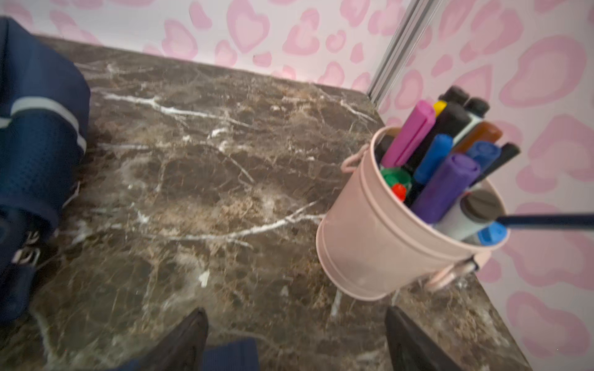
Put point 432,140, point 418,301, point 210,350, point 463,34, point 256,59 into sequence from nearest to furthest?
point 432,140
point 210,350
point 418,301
point 463,34
point 256,59

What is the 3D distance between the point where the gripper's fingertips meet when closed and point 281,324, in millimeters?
89

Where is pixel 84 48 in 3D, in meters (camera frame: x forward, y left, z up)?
(0.310, 0.314, 0.193)

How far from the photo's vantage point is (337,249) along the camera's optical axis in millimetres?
177

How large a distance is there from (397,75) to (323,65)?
0.524 ft

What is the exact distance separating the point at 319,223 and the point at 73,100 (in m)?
0.253

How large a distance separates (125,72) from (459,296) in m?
0.502

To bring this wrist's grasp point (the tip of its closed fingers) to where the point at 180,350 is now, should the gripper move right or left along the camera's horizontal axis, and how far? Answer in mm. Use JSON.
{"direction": "left", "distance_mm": 39}

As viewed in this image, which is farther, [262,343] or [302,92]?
[302,92]

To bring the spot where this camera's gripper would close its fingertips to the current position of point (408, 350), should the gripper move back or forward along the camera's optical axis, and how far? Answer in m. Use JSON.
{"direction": "back", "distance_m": 0.022}

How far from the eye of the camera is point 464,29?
32.3 centimetres

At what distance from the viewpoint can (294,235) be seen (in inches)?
8.45

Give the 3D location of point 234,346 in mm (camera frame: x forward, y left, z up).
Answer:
(150, 44, -108)

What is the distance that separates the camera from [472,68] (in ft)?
1.024

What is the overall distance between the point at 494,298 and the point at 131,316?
1.195 feet

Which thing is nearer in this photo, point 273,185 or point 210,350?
point 210,350

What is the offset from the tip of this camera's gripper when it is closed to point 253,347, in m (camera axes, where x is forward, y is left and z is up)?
(0.058, 0.029, -0.060)

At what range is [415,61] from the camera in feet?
1.328

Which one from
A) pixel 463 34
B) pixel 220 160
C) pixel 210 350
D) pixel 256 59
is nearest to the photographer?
pixel 210 350

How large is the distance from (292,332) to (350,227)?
91mm

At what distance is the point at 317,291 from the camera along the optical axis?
0.187 metres

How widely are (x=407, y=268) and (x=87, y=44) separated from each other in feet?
1.626

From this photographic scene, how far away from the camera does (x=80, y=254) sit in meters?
0.160

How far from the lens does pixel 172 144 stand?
0.245m

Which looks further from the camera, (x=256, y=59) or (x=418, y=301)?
(x=256, y=59)

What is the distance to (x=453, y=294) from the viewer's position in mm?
220

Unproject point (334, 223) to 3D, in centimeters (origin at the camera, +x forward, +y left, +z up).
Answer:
(18.1, -3.4, -3.0)
